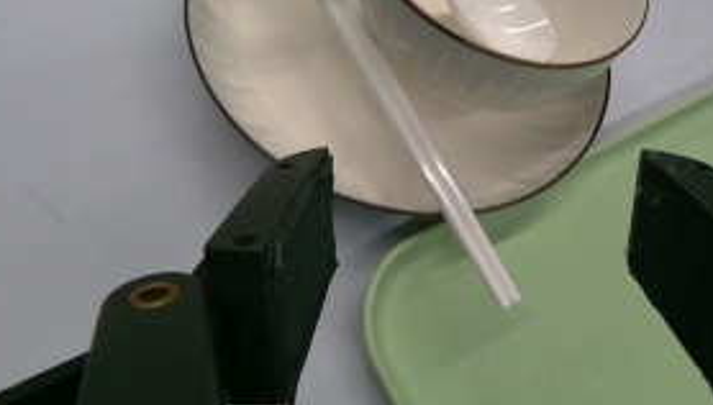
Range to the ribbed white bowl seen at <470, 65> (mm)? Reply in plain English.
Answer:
The estimated depth of the ribbed white bowl seen at <470, 65> from the camera is 182 mm.
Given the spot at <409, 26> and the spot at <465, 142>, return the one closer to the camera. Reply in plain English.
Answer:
Of the two, the spot at <409, 26> and the spot at <465, 142>, the one nearest the camera is the spot at <409, 26>.
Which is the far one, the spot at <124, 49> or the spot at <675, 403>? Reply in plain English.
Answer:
Looking at the spot at <124, 49> and the spot at <675, 403>, the one further back is the spot at <124, 49>.
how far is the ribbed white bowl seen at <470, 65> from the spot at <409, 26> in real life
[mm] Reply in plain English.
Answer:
The real-world distance between the spot at <409, 26> and the ribbed white bowl seen at <470, 65> is approximately 24 mm.
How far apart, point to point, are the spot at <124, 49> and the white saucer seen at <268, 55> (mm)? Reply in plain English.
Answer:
A straight line from the spot at <124, 49> to the white saucer seen at <268, 55> would be 59 mm long.
